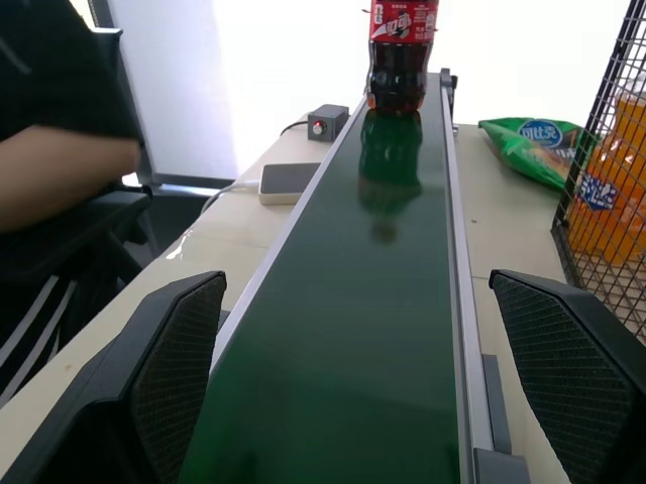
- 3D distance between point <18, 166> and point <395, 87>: 16.7 inches.
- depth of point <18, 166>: 17.7 inches.
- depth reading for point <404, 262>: 7.3 inches.
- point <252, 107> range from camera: 37.8 inches.
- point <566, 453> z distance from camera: 2.9 inches.
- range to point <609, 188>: 10.6 inches.
